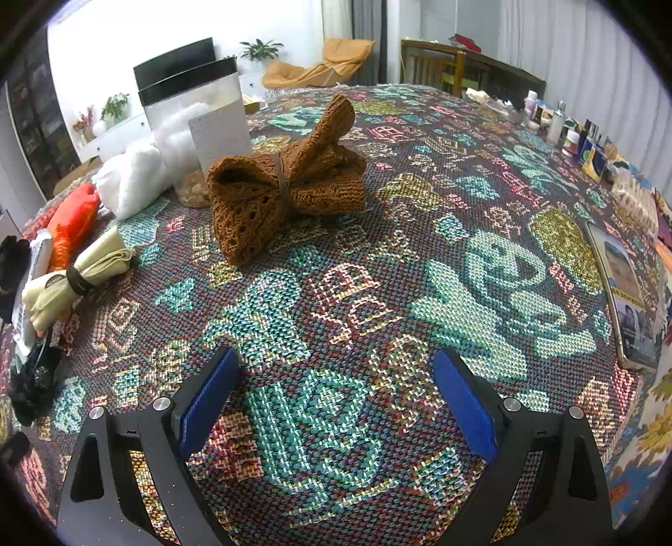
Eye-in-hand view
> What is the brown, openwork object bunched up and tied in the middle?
It is a piece of brown knitted or crocheted fabric tied into a bundle.
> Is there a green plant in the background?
Yes, there are green plants in the background.
> I want to know how far the patterned woven cloth at (x=420, y=235) is from the camera. Measure in centimetres.
16.6 centimetres.
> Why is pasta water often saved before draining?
Its starch helps thicken and bind sauce
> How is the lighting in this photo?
Bright and fairly even indoors
